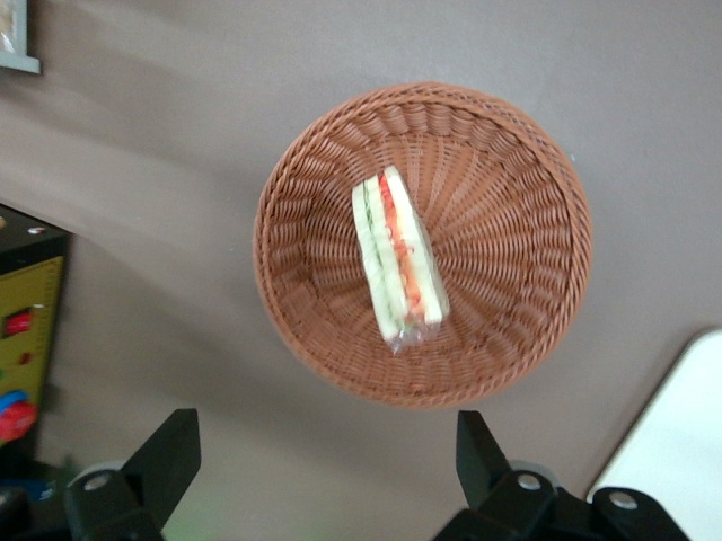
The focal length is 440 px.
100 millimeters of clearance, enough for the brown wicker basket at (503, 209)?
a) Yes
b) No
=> b
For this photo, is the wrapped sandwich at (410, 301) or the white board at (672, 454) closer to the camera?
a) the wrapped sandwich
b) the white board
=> a
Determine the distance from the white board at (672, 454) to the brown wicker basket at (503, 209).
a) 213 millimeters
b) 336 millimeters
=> b
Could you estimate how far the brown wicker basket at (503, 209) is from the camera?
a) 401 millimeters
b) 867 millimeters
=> a
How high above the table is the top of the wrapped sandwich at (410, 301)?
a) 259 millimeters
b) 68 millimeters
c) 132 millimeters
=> c
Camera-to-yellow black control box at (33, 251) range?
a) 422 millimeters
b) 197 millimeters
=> a
